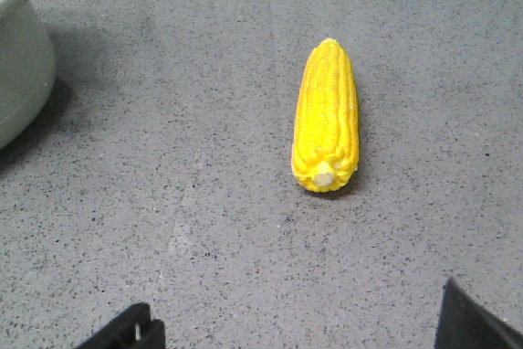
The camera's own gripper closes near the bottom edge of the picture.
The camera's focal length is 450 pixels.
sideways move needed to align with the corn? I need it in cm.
2.0 centimeters to the right

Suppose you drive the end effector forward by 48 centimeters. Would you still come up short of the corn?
no

